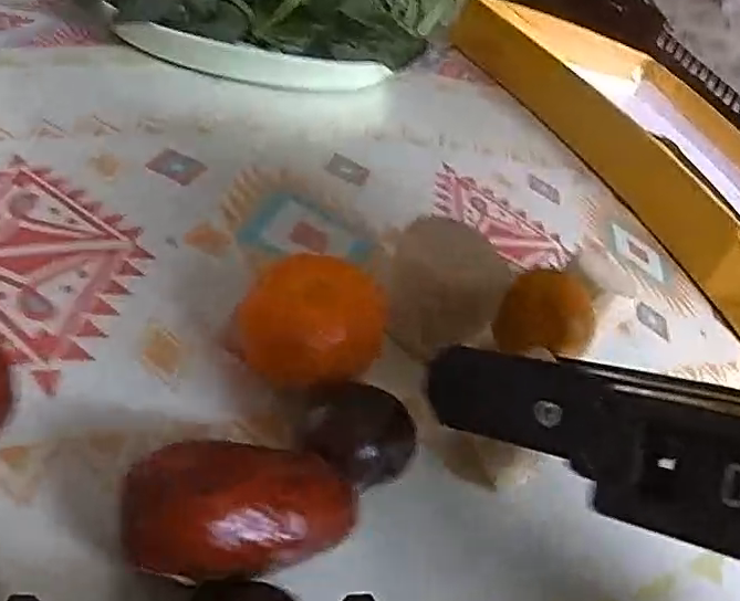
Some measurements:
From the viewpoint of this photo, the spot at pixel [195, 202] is 22.1 centimetres away.
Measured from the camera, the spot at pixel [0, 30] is 29.1 centimetres away.
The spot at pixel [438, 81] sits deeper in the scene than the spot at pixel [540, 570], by 23.7 centimetres.
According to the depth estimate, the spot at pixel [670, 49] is 137.5 centimetres from the camera.
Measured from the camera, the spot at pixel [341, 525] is 12.5 centimetres away.
